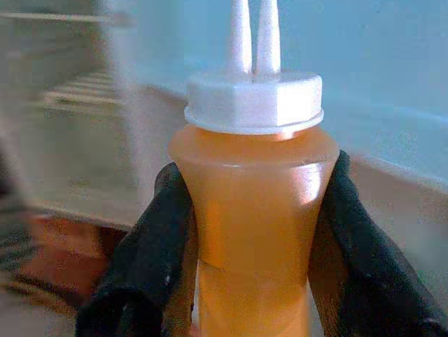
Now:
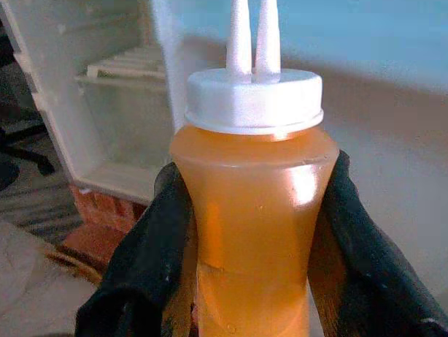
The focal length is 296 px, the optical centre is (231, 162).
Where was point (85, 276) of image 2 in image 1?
[45, 304]
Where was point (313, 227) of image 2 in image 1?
on the gripper
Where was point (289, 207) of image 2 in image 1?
moved
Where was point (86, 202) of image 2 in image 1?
[47, 227]
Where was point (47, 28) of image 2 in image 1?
[1, 57]
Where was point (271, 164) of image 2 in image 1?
moved
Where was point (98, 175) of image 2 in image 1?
[58, 199]
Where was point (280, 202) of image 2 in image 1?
moved
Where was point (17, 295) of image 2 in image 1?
out of view
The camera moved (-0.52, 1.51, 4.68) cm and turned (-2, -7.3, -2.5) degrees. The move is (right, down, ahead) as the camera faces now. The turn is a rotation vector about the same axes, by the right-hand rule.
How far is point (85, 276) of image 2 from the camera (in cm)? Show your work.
In image 1: (45, 304)
Lens distortion: small
Corrected for the turn = (45, 304) rotated by (2, 7.3, 2.5) degrees = (91, 276)
Disparity in x = 91 - 85 = 6 px, too small to triangulate
Depth ~ 73.7 cm
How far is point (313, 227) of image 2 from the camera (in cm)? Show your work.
In image 1: it moves with the camera, so can't triangulate
Depth ~ 7.5 cm
